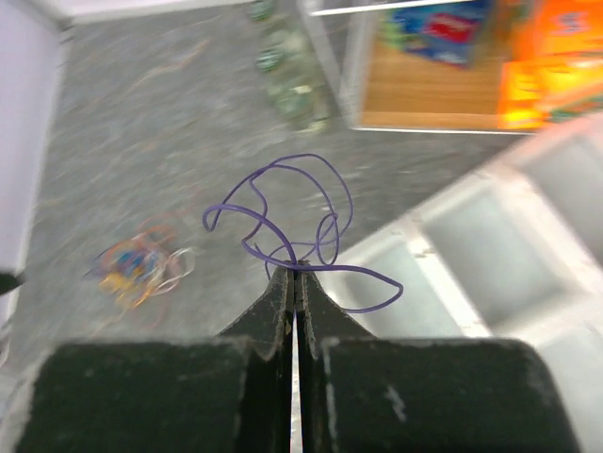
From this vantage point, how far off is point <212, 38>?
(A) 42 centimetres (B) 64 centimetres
(B) 64 centimetres

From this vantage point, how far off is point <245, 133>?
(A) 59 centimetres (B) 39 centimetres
(A) 59 centimetres

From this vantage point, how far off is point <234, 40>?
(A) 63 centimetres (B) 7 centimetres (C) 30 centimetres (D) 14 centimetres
(A) 63 centimetres

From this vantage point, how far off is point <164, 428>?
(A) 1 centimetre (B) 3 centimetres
(B) 3 centimetres

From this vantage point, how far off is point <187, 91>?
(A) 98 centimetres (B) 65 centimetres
(B) 65 centimetres

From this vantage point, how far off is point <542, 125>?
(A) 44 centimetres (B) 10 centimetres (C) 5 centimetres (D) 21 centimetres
(A) 44 centimetres

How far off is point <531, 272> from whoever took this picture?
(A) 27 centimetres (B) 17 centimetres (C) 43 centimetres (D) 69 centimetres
(C) 43 centimetres

